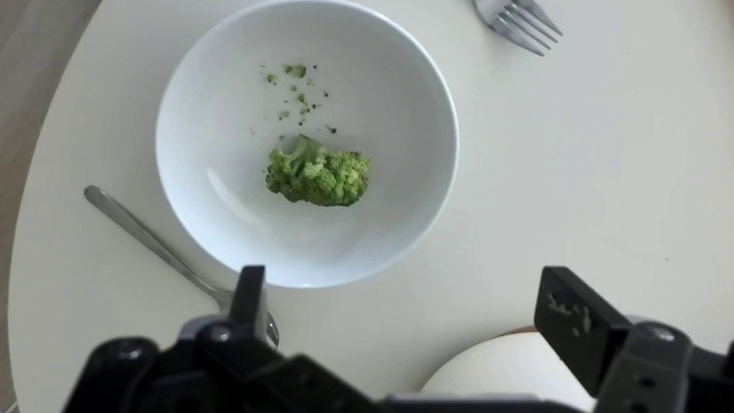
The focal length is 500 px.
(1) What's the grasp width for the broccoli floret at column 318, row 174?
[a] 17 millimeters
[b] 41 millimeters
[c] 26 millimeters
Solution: b
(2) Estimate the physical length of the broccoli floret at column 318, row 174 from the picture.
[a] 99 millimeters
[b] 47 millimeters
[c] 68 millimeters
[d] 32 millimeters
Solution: c
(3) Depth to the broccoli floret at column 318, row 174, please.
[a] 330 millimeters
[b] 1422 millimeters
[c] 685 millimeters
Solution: a
